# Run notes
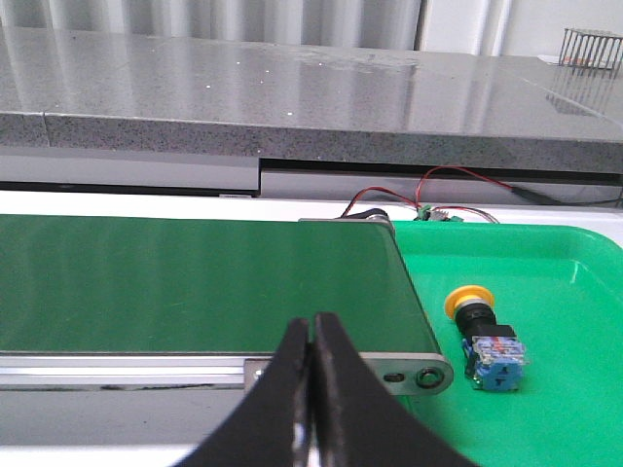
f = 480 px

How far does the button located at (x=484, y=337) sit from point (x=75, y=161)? 18.4 inches
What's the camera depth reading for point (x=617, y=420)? 12.4 inches
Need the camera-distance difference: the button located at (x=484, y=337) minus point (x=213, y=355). 3.0 inches
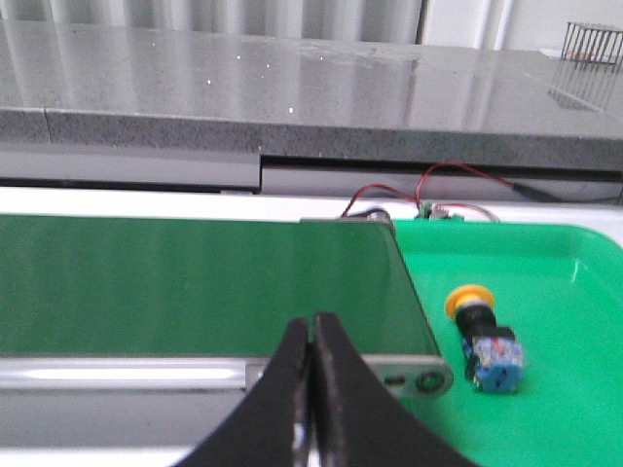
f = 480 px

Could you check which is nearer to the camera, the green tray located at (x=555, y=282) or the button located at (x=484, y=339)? the button
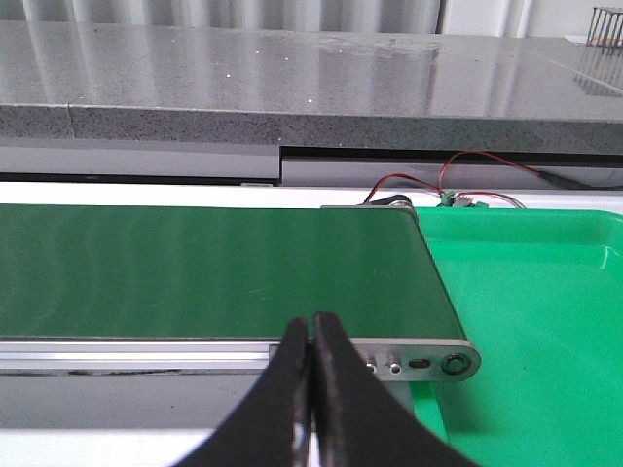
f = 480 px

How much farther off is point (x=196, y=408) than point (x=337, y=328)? 7.1 inches
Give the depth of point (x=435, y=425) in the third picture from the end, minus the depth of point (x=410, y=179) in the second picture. -10.7 inches
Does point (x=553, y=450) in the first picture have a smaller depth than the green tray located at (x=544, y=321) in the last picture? yes
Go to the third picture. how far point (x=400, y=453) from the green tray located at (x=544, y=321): 14.2 inches
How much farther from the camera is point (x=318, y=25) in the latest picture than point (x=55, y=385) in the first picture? 32.1 inches
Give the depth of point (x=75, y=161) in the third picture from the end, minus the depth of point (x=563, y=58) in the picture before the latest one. -18.3 inches
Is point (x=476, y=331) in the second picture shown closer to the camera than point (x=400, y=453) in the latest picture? no
